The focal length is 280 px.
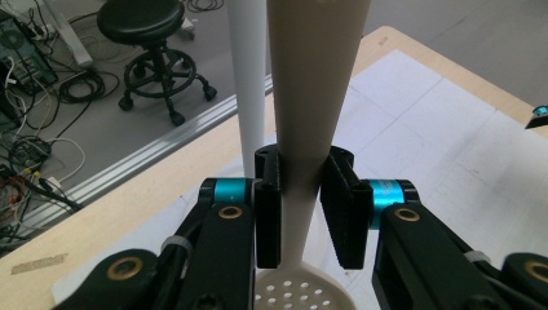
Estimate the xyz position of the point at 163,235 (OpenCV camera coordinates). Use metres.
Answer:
(-0.155, 0.113, 0.392)

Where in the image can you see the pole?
(250, 78)

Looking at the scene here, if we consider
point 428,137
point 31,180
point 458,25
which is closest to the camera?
point 428,137

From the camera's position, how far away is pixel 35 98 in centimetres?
129.7

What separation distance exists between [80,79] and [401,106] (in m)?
1.492

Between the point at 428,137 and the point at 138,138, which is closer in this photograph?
the point at 428,137

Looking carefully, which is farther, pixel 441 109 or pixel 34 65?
pixel 34 65

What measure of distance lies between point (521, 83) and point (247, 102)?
6.895 ft

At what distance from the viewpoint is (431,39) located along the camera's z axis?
1.829 meters

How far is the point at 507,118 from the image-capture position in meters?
0.572

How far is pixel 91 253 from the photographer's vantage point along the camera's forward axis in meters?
0.383

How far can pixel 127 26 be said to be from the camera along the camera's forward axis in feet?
3.191

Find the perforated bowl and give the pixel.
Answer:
(300, 297)

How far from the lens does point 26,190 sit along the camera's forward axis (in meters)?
1.062

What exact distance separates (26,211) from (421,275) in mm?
1376

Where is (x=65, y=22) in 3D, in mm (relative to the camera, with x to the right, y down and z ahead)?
(-1116, -709, 1486)

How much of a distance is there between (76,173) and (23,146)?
0.260 metres

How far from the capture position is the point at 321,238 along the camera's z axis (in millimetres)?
399

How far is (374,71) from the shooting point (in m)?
0.623
